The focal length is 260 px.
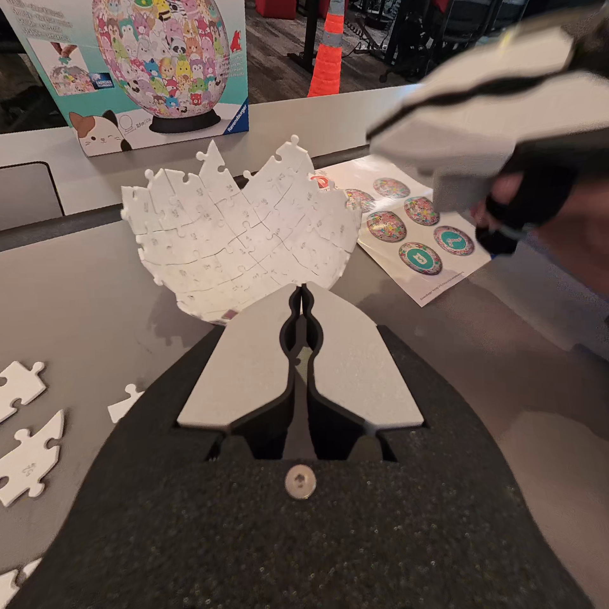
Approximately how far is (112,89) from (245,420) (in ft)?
1.12

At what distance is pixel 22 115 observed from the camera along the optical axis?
3.703 ft

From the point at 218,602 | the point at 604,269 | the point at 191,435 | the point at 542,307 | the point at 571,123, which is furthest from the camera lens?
the point at 542,307

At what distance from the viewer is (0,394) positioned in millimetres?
148

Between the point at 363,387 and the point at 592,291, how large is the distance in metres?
0.34

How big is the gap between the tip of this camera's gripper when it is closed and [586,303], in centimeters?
30.6

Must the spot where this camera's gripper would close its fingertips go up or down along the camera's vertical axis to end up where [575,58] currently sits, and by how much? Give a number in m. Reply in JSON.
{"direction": "up", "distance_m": 0.099}

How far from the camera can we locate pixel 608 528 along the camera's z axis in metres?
0.15

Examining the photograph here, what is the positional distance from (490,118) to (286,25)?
13.982 ft

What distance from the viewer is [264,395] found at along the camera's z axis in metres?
0.07

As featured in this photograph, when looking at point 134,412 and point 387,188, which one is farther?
point 387,188

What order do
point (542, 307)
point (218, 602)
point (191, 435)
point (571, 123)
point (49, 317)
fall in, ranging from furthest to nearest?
point (542, 307), point (49, 317), point (571, 123), point (191, 435), point (218, 602)

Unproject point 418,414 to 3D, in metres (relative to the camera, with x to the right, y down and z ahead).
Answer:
(0.029, 0.028, 0.065)

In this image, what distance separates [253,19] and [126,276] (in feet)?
13.91

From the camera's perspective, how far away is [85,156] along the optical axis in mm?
273

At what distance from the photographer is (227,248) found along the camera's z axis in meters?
0.18

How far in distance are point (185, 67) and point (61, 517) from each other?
0.37 meters

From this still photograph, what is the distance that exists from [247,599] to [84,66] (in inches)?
14.31

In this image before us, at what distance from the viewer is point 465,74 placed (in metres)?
0.11

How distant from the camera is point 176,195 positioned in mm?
163

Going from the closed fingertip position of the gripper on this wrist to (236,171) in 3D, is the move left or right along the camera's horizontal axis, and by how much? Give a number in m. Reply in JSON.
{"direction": "left", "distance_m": 0.077}

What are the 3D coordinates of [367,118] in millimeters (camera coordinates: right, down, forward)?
(102, -305, 418)

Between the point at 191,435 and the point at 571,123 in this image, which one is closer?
the point at 191,435

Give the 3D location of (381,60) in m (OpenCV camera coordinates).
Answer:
(0.825, -2.619, 2.741)

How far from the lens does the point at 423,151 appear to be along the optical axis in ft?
0.36

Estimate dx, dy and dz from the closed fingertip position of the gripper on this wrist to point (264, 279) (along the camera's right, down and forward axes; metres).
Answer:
(-0.028, -0.009, 0.043)
